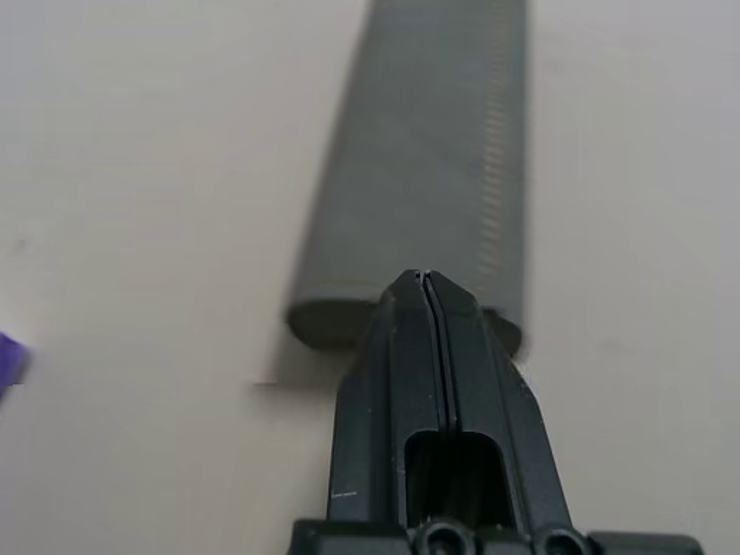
Input: point (537, 59) vs point (319, 233), which is further away
Output: point (537, 59)
Input: What's the depth to point (420, 131)?
Output: about 14.9 centimeters
Input: Depth-wise, how much farther is point (551, 283) than point (674, 472)?
Output: about 3.3 centimeters
Input: Say which is more distant from the camera: point (78, 172) or point (666, 204).
Output: point (78, 172)
